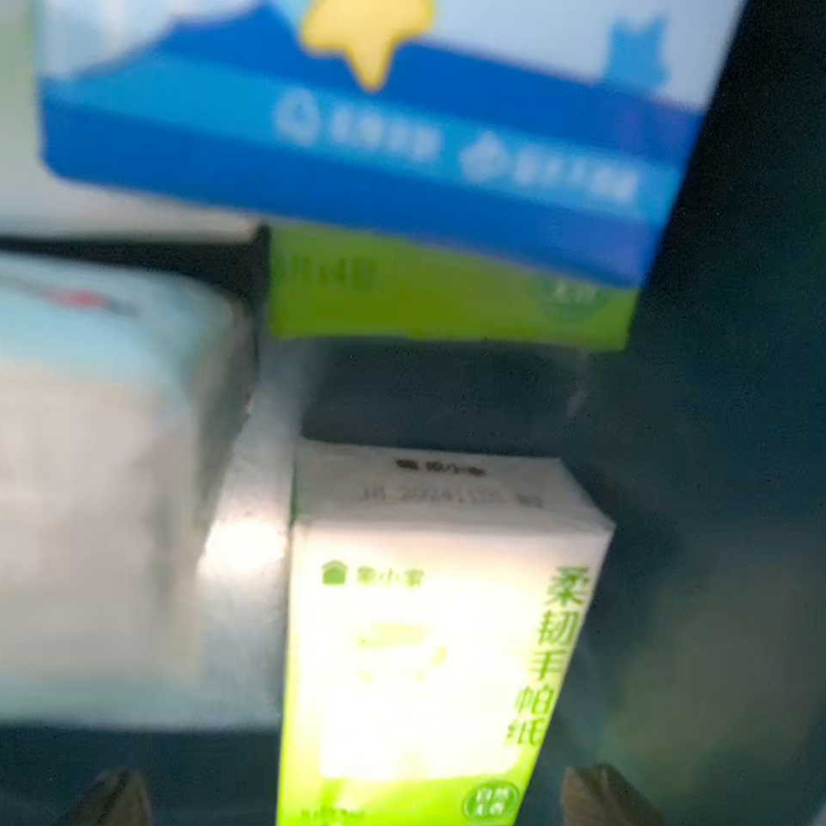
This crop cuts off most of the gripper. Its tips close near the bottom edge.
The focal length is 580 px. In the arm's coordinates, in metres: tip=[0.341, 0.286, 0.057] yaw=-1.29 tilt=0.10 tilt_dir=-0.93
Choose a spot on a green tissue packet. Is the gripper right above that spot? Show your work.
Green tissue packet: pixel (352, 283)
Spot straight below the gripper: (341, 752)
Error right in the image: about 0.002 m
Error up in the image: about 0.078 m
Image right, in the arm's axes = (cos(yaw), sin(yaw)) = (cos(-1.29), sin(-1.29)) = (0.277, -0.961)
Image up, in the arm's axes = (-sin(yaw), cos(yaw)) = (0.961, 0.277)
Move = error right * image right + error up * image up = 0.002 * (0.277, -0.961) + 0.078 * (0.961, 0.277) = (0.076, 0.020) m
Target = tip + move = (0.341, 0.286) + (0.076, 0.020) = (0.417, 0.306) m
Distance to move = sqrt(0.076^2 + 0.020^2) = 0.079 m
Lined up (within 0.02 m)? 0.079 >= 0.02, so no
